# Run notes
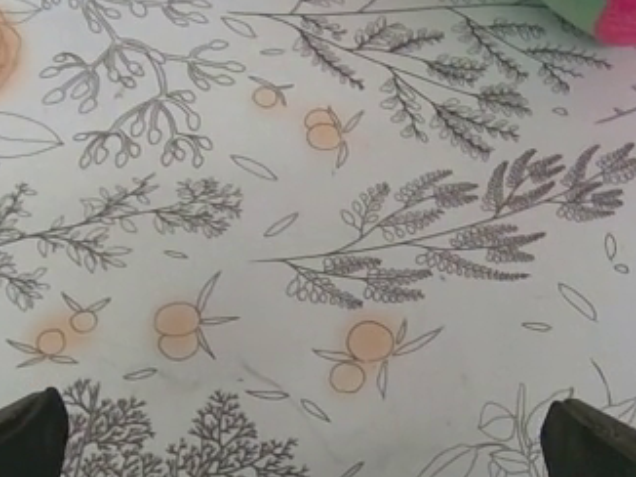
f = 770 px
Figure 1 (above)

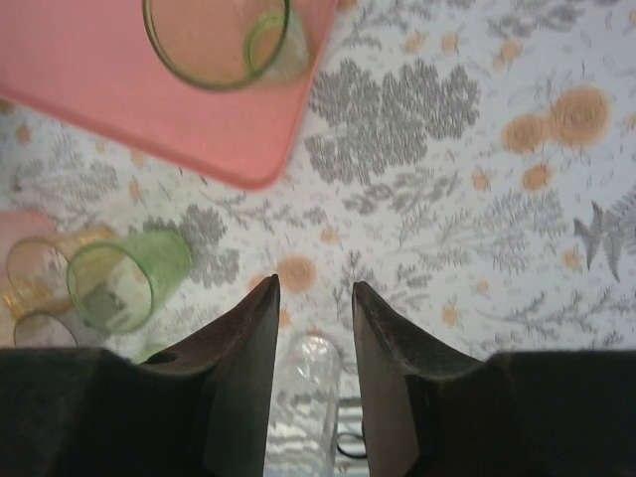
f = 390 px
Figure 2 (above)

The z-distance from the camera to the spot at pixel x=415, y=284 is 37.7 cm.
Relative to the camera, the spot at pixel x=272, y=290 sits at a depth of 13.4 cm.
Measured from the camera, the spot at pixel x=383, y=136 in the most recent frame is 34.6 cm away.
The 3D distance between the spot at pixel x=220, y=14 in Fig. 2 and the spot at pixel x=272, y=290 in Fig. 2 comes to 30.2 cm.
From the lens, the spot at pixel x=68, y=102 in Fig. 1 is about 21.4 cm away.
